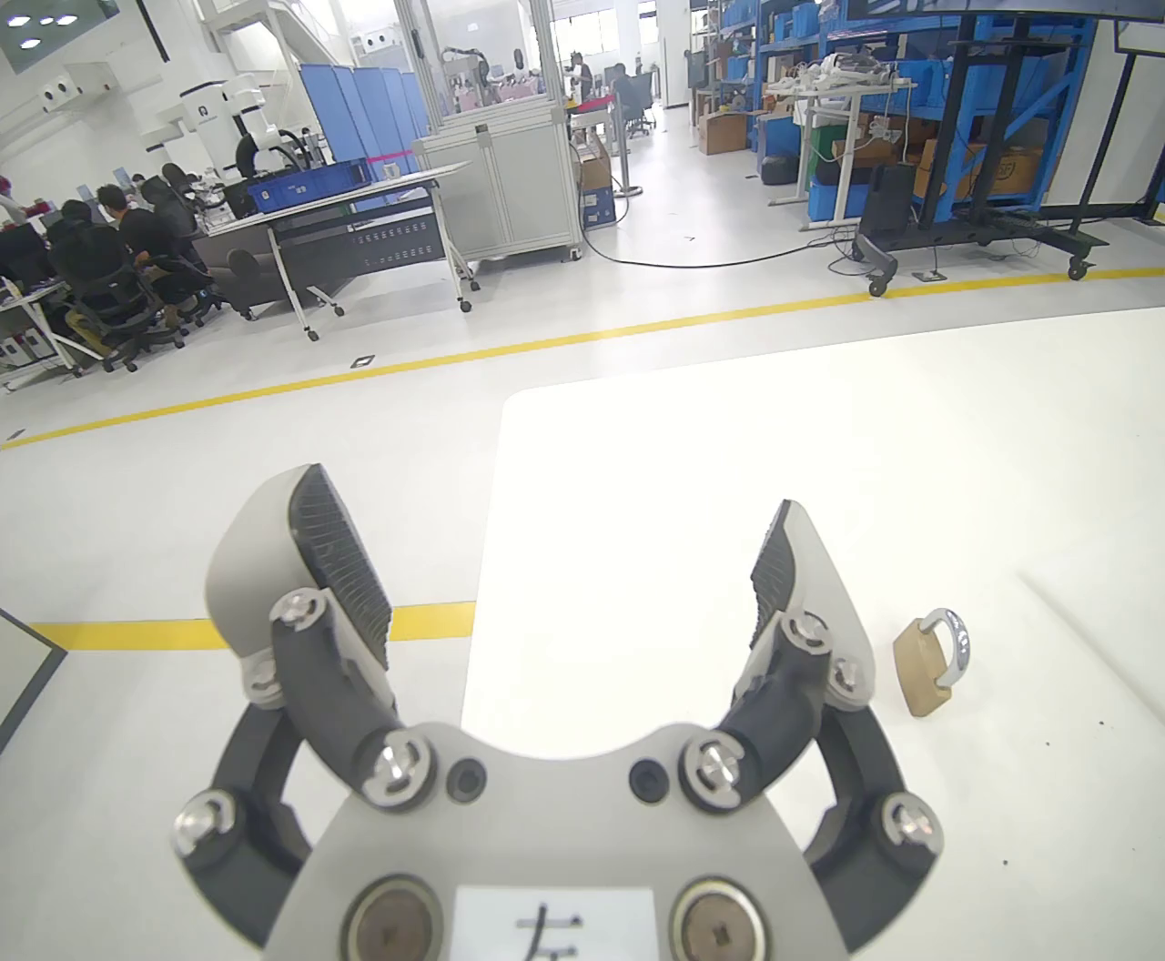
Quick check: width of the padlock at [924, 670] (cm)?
Roughly 4.2 cm.
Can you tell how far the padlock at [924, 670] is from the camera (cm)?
Roughly 23.6 cm.
